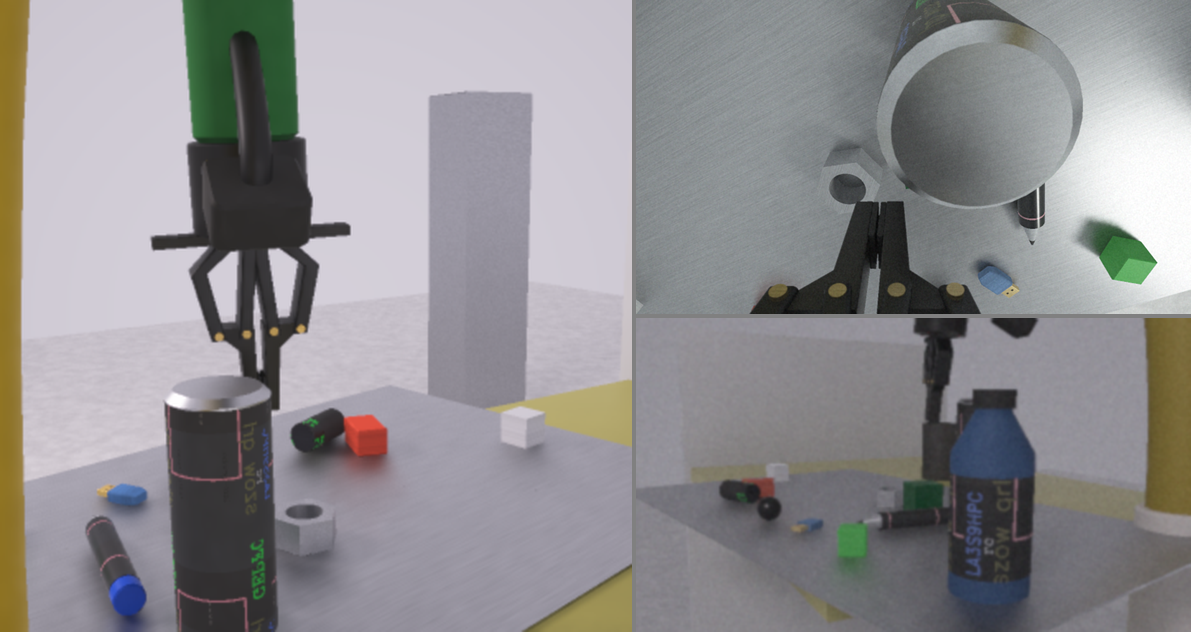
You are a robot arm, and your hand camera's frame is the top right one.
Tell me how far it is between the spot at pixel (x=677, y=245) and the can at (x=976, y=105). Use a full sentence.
From the spot at pixel (x=677, y=245) to the can at (x=976, y=105) it is 30.4 centimeters.
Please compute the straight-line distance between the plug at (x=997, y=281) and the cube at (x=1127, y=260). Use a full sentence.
A straight line from the plug at (x=997, y=281) to the cube at (x=1127, y=260) would be 9.7 centimeters long.
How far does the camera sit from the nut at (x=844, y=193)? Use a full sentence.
Looking through the camera, the nut at (x=844, y=193) is about 25.1 centimeters away.
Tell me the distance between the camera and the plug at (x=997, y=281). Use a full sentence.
The plug at (x=997, y=281) has a depth from the camera of 29.2 centimeters.
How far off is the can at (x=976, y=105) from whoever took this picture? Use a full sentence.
In this image, the depth of the can at (x=976, y=105) is roughly 8.5 centimeters.
